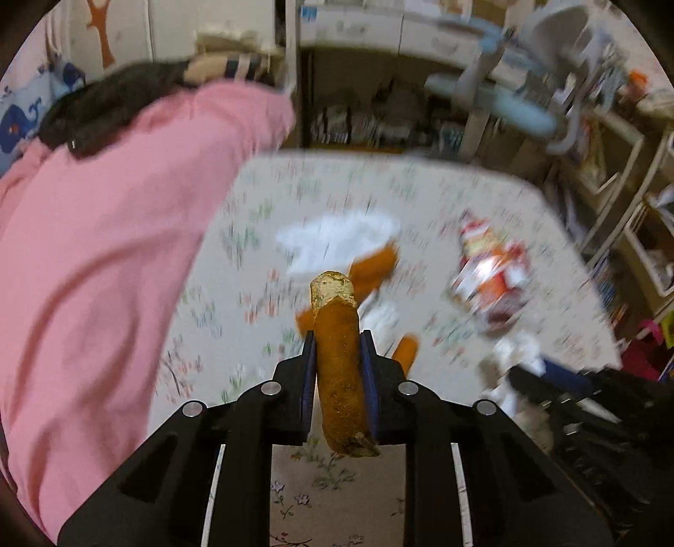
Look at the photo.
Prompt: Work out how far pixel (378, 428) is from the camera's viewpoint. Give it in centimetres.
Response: Approx. 6 centimetres.

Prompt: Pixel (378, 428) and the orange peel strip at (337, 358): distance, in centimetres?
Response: Approx. 4 centimetres.

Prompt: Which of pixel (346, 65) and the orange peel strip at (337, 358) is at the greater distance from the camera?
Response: Pixel (346, 65).

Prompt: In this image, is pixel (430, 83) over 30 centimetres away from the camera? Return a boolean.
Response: True

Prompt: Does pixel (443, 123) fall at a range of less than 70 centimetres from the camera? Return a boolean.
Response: False

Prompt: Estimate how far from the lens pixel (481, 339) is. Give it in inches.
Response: Approx. 8 inches.

